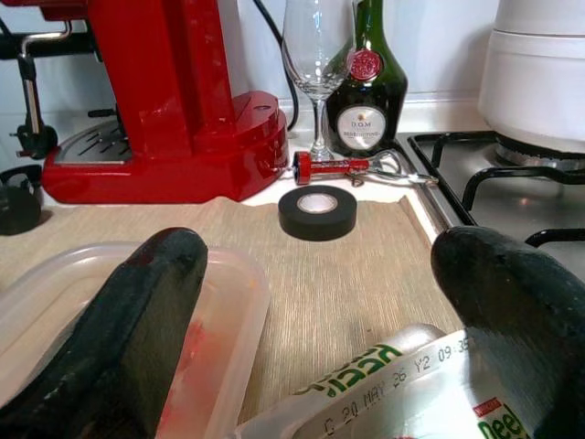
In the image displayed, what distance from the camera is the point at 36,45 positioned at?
0.371 m

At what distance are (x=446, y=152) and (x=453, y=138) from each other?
3.5cm

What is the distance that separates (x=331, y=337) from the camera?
0.721ft

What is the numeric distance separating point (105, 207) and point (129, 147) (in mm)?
74

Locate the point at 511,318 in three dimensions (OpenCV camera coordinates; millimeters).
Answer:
(43, 20, 72)

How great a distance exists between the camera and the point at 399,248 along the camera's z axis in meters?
0.294

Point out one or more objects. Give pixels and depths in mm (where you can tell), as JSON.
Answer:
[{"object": "green-and-white carton", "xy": [392, 392]}, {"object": "dark green bottle", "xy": [366, 82], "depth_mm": 403}, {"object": "wine glass", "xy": [314, 55]}, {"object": "corkscrew", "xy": [352, 168], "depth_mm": 397}, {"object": "black tape roll", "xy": [316, 211], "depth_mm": 329}]

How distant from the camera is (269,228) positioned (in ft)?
1.100

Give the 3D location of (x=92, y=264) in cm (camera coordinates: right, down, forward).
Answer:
(-11.3, 2.8, 20.8)

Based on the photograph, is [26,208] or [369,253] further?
[26,208]

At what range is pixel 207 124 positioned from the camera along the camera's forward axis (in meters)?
0.367

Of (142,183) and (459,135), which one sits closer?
(142,183)

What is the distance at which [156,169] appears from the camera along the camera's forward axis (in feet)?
1.192

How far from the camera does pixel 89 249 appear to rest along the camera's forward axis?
0.704 feet

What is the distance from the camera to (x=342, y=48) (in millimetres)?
380

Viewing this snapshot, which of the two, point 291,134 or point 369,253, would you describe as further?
point 291,134

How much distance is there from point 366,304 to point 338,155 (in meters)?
0.232
